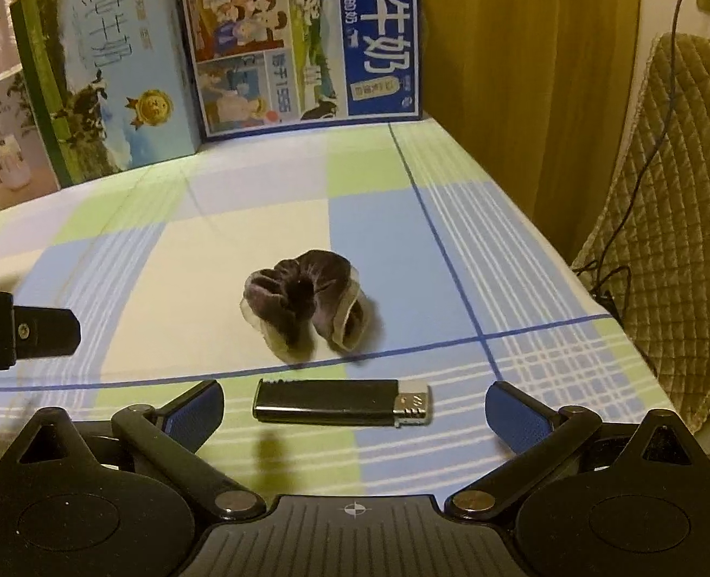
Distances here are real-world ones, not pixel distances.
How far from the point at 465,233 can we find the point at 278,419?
190 millimetres

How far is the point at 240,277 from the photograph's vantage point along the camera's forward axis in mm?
268

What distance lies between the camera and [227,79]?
0.43 m

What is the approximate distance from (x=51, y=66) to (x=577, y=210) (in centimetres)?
94.2

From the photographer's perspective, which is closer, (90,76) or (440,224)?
(440,224)

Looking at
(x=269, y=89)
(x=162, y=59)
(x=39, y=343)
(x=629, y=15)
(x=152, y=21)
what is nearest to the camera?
(x=39, y=343)

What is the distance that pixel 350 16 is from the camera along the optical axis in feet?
1.29

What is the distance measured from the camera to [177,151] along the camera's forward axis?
1.453 feet

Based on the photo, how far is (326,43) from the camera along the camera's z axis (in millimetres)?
413

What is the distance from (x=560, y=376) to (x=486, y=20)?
1.803 ft

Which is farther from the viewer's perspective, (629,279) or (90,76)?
(629,279)

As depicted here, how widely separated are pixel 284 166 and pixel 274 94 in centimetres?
12.7

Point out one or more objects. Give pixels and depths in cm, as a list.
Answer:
- dark purple velvet scrunchie [304,304]: 20.6 cm
- checked tablecloth [258,236]: 30.4 cm
- quilted chair cushion [697,236]: 45.1 cm

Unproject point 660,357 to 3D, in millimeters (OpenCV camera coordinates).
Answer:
(522, 118, 542)

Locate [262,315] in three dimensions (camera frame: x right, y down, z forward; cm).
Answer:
(-4.5, 1.3, 19.6)

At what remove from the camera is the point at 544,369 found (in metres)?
0.20

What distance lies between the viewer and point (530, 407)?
0.10 m

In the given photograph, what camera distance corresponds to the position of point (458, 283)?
9.85 inches
